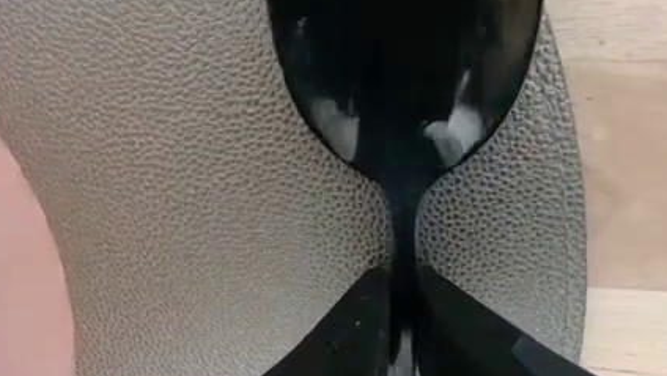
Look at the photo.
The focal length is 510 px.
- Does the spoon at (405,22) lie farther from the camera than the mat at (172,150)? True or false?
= False
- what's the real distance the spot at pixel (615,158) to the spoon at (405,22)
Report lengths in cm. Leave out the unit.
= 5.0
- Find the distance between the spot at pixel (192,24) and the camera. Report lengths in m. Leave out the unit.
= 0.102
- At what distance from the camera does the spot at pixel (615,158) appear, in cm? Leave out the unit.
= 9.7
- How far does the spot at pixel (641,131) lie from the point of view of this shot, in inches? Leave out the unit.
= 3.7
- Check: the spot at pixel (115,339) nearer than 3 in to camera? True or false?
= False
